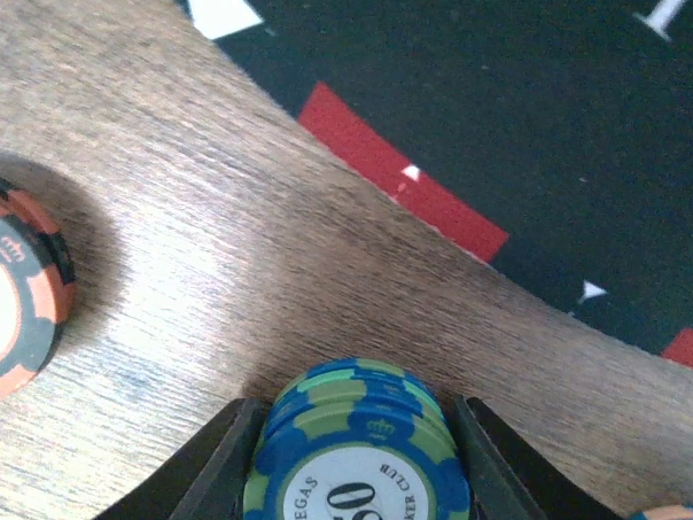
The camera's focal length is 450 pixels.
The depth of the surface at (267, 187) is 3.3in.
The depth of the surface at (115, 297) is 3.6in.
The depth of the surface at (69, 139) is 3.3in.
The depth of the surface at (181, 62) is 3.1in.
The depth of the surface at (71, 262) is 3.5in.
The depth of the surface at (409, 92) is 3.1in.
